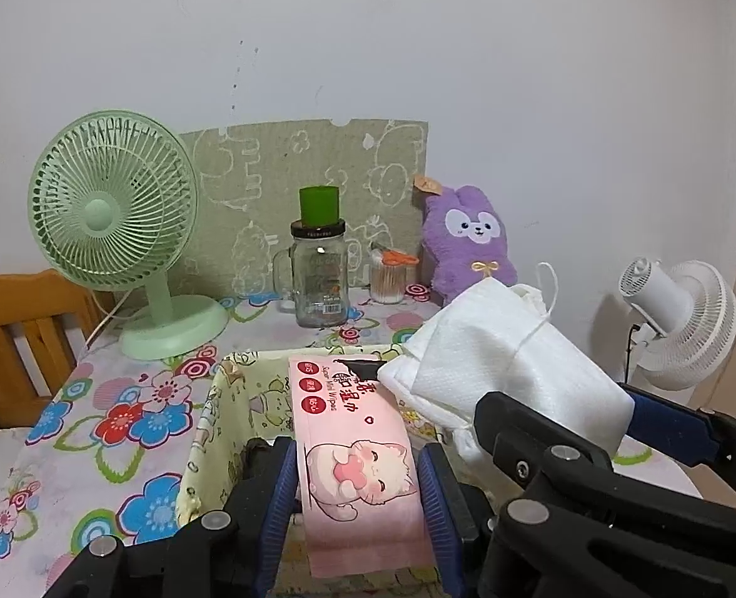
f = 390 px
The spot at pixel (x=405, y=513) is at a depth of 99 millimetres.
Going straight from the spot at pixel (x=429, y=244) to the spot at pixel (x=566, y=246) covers 333 millimetres.
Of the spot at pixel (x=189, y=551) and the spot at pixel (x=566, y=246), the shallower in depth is the spot at pixel (x=189, y=551).
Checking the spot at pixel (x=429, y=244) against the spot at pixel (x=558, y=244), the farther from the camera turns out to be the spot at pixel (x=558, y=244).
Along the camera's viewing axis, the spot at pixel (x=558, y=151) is 624 millimetres out.
